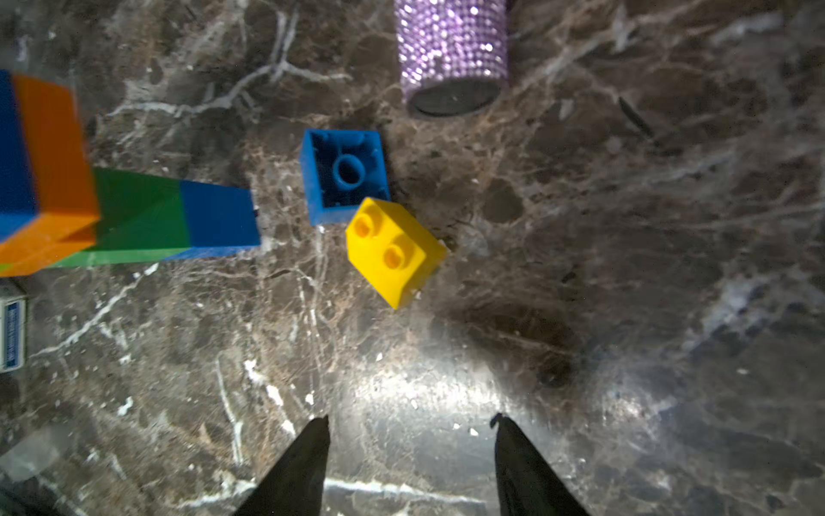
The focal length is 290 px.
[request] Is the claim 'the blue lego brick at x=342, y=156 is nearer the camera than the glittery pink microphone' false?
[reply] yes
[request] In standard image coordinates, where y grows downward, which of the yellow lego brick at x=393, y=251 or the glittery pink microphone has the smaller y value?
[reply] the glittery pink microphone
